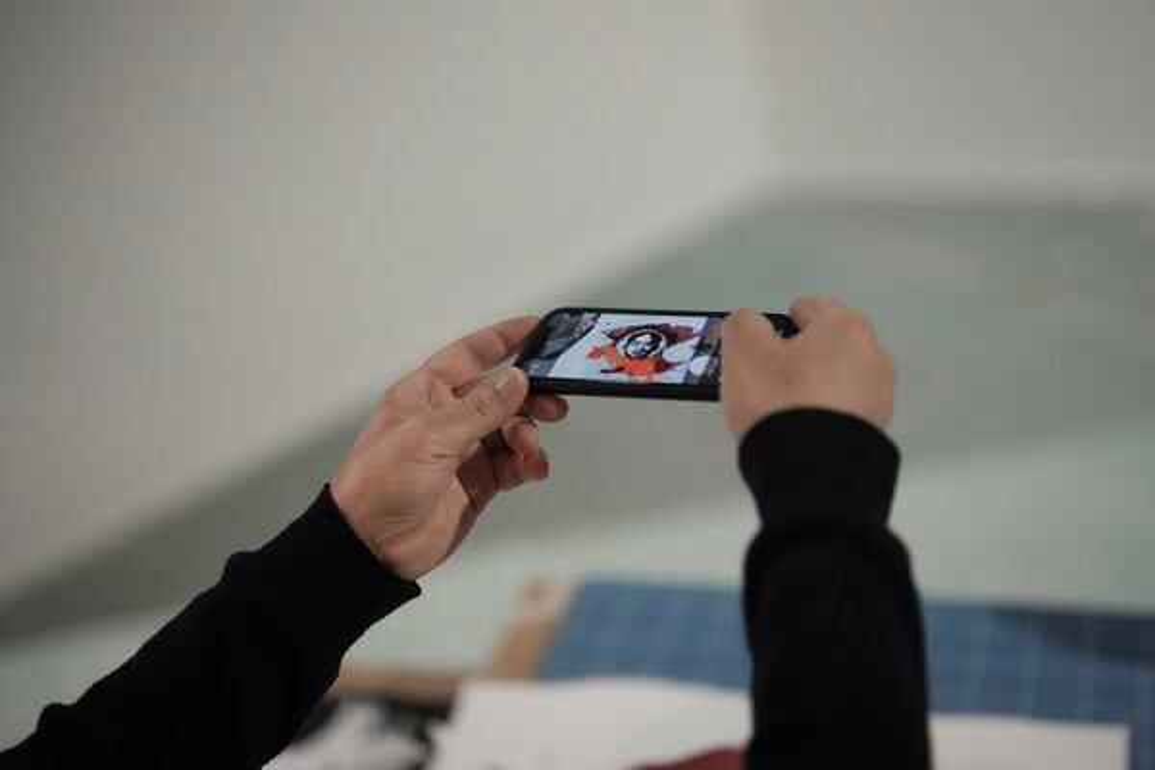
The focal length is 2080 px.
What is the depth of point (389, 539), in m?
1.029
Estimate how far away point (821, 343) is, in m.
0.899
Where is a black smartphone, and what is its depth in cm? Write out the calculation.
Location: (630, 353)
Endpoints: (518, 357), (795, 333)
Apparent size = sqrt((795 - 518)^2 + (357 - 333)^2) = 278 px
Actual size ≈ 14.2 cm
Depth = focal length * actual size / apparent size = 2080 * 14.2 / 278 = 106.2 cm
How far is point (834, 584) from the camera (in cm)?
78.6
